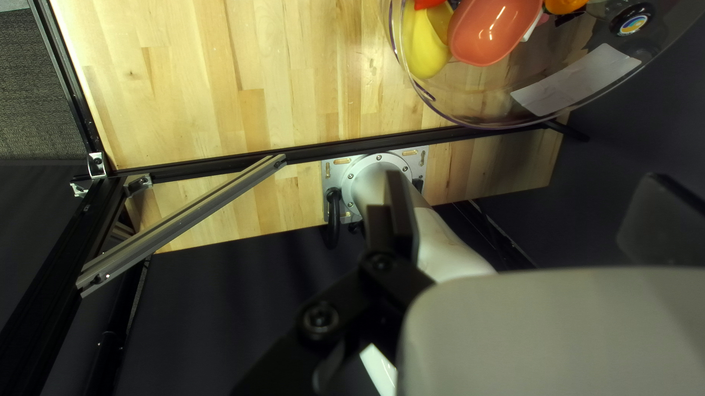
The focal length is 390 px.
Find which of the spot at pixel <320, 260> and the spot at pixel <346, 71> lies farther from the camera.
The spot at pixel <320, 260>
Tell me: the spot at pixel <83, 353> or the spot at pixel <149, 206>, which is nearer the camera?
The spot at pixel <149, 206>
What's the straight distance from the spot at pixel <600, 372> over to the spot at pixel <346, 71> in inches?
Around 22 inches
I'd like to know the distance between the spot at pixel <83, 353> and the spot at pixel <149, 206>. In inches, please.
Around 13 inches
Does the camera see the spot at pixel <48, 26> from a shorter distance than the spot at pixel <600, 372>?
No
Guess how far the spot at pixel <332, 165> is from the lens. In inches, please.
Around 25 inches
How far do you reckon the spot at pixel <48, 26> is from the spot at pixel <332, 165> in inches?
Around 16 inches
